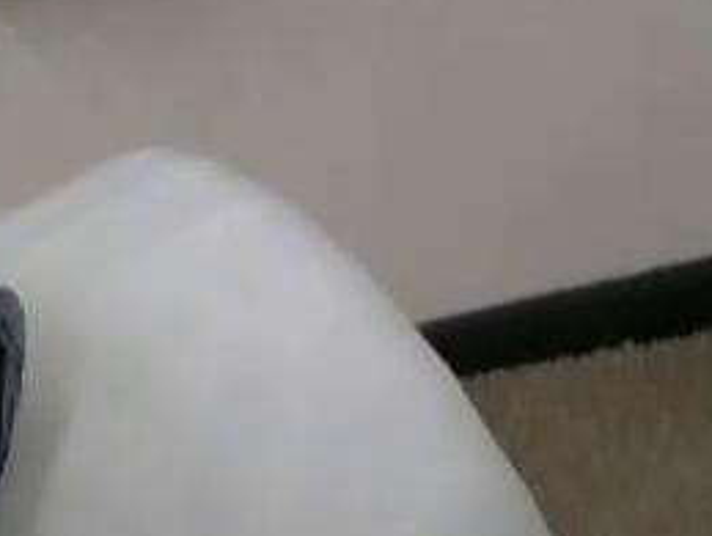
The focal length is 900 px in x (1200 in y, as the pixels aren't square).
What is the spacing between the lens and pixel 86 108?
59.9cm

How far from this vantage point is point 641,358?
25.93 inches

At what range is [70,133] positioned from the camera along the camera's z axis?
0.616 metres

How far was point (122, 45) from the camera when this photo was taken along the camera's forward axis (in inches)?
22.07

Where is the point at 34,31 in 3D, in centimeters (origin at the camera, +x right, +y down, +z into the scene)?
(-20.7, -11.3, 56.2)

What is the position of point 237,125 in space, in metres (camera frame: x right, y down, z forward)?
(-0.080, -0.071, 0.592)

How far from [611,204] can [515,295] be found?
98 mm

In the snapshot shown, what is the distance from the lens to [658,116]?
54.4cm

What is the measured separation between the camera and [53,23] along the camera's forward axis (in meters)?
0.556

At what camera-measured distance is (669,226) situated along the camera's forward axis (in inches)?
23.64

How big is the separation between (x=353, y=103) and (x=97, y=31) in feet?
0.538

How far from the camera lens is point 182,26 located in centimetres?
54.7

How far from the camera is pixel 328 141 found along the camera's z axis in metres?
0.592

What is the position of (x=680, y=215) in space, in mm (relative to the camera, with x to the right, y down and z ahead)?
(209, -25, 592)
